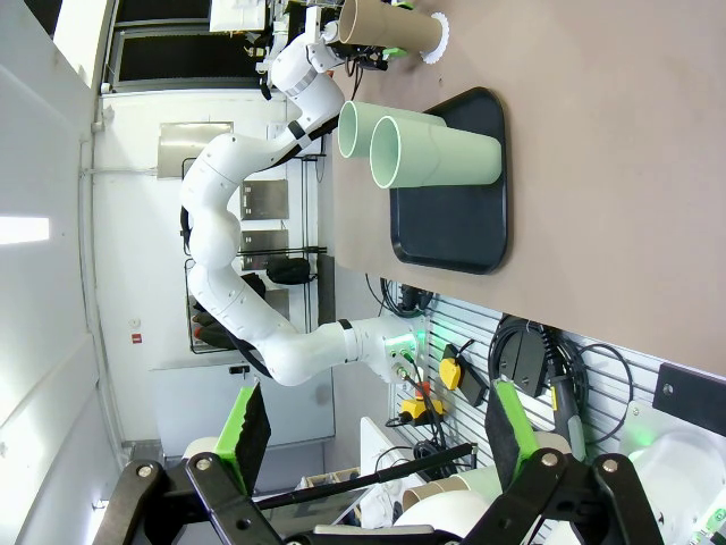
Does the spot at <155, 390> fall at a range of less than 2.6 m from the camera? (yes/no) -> no
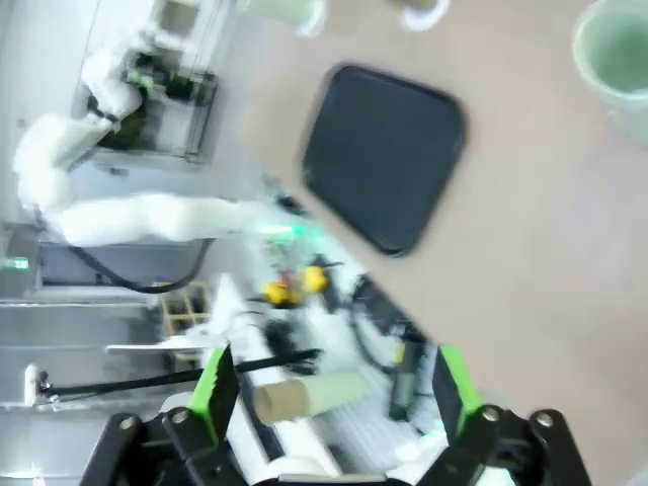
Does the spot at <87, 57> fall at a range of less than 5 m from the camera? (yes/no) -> yes
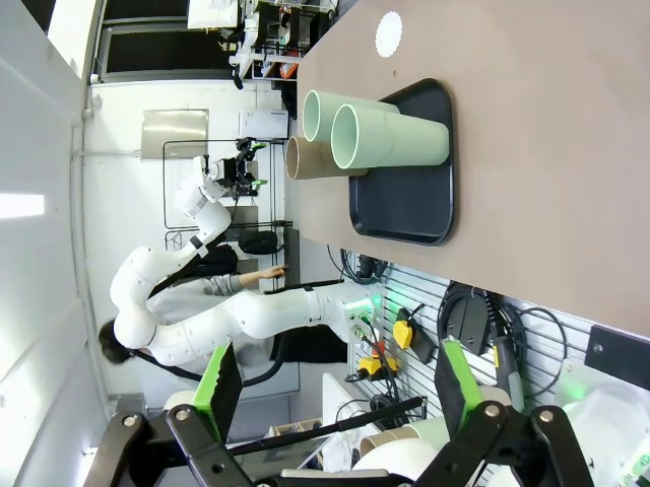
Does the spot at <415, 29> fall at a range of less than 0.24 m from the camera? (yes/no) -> no
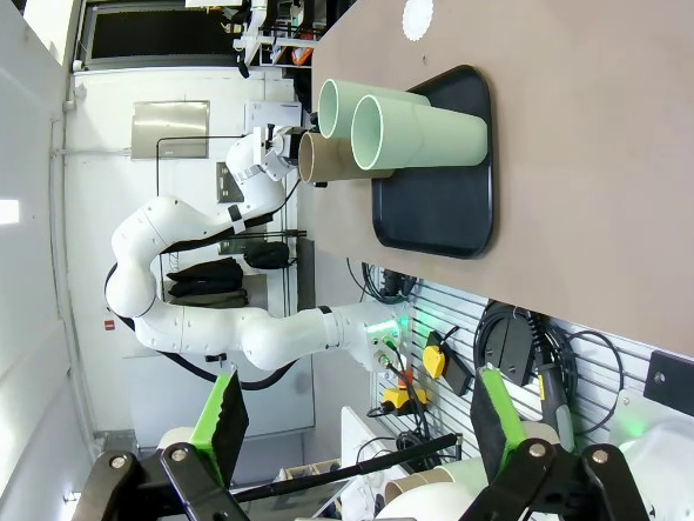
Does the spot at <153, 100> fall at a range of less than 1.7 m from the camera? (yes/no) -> no
